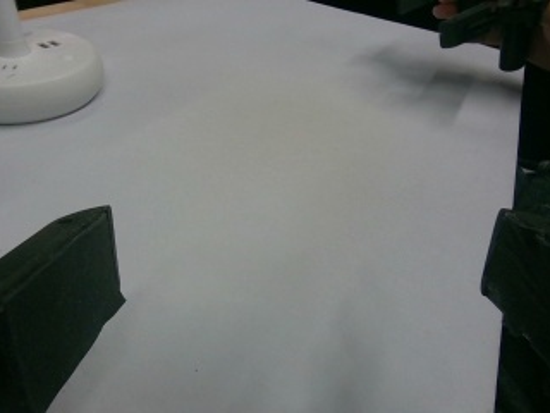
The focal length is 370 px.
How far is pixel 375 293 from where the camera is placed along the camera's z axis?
18.4 centimetres

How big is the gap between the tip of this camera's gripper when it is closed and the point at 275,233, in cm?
9.3

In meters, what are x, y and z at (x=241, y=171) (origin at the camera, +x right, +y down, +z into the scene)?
(-0.022, -0.023, 0.244)

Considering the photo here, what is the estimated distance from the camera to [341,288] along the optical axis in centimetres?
18.3

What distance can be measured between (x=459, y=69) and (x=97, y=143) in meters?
0.422

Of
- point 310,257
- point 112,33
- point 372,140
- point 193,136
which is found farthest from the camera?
point 112,33

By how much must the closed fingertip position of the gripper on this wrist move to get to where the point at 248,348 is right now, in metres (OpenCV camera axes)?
(-0.018, 0.052, 0.041)

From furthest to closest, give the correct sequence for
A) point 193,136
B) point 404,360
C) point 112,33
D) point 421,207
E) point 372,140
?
point 112,33
point 372,140
point 193,136
point 421,207
point 404,360

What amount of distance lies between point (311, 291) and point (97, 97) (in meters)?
0.234

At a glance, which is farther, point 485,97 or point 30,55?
point 485,97

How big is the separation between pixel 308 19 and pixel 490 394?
0.520 metres

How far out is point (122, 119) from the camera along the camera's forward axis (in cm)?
27.1

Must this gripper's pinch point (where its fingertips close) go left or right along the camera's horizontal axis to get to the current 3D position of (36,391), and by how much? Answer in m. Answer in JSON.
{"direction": "left", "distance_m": 0.048}

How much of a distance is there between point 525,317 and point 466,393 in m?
0.096

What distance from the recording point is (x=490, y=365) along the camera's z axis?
16.3 cm

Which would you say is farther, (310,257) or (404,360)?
(310,257)

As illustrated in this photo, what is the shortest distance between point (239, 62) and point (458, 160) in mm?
230

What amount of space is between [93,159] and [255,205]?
10.8 cm

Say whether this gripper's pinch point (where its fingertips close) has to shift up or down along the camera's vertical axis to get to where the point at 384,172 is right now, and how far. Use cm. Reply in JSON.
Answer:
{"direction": "up", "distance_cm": 3.0}

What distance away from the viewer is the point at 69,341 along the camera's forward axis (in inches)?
2.76

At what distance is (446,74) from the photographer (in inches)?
17.18

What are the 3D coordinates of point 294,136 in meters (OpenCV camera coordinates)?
(0.015, -0.053, 0.285)

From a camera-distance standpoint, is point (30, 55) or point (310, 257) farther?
point (30, 55)

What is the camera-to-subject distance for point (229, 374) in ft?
0.473

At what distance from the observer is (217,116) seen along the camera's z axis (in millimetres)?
294

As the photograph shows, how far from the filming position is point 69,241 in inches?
2.80

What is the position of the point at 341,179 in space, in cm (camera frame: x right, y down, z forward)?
(4.4, -1.8, 25.1)
